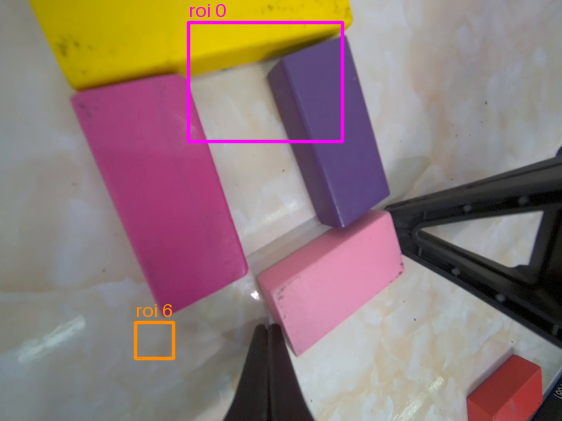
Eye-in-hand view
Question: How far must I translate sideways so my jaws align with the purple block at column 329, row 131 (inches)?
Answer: 0.8 inches right

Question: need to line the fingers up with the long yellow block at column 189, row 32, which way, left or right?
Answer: left

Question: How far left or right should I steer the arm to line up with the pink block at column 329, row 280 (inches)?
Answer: 0.9 inches right

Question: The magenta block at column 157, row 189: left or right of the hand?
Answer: left

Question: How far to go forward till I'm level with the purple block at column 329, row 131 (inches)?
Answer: ~0.9 inches

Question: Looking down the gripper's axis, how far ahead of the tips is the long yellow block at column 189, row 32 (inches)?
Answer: ~0.5 inches

